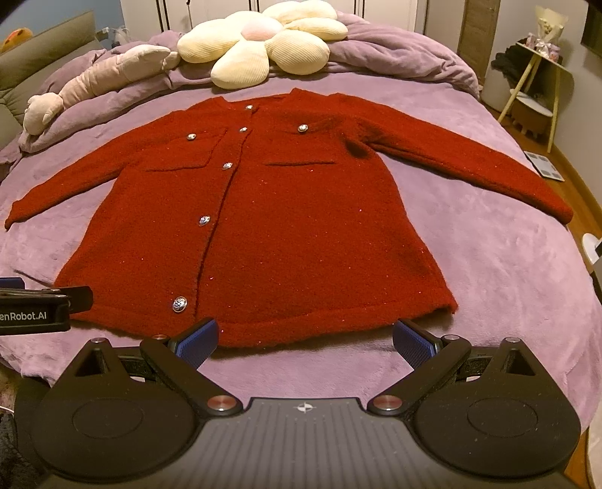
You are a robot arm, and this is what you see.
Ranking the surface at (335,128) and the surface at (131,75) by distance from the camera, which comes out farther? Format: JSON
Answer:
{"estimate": "surface at (131,75)"}
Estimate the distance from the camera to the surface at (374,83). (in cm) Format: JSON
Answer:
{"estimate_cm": 64.0}
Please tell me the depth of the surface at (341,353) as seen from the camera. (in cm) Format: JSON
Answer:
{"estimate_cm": 24.9}
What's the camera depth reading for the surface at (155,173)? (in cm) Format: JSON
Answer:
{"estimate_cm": 39.5}
